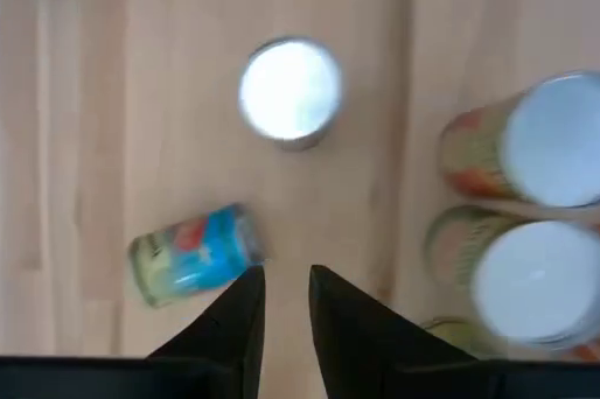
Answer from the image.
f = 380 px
Q: Passing an item from the spot of the silver lid at (x=291, y=77) to the spot of the blue-labelled can at (x=188, y=258), which image direction does it move: right or left? Format: JSON
A: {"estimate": "left"}
Q: To slide the blue-labelled can at (x=188, y=258) horizontally in the image until it touches the silver lid at (x=291, y=77), which way does the blue-labelled can at (x=188, y=258) move, left or right? Format: JSON
A: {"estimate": "right"}
Q: Starting a slow upward pan at the bottom of the picture, which would a viewer see before the other: the silver lid at (x=291, y=77) or the blue-labelled can at (x=188, y=258)? Format: JSON
A: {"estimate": "the blue-labelled can"}
Q: Counting pixel rows from the top of the image, which of the blue-labelled can at (x=188, y=258) or the silver lid at (x=291, y=77) has the higher row index? Format: JSON
A: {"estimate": "the blue-labelled can"}
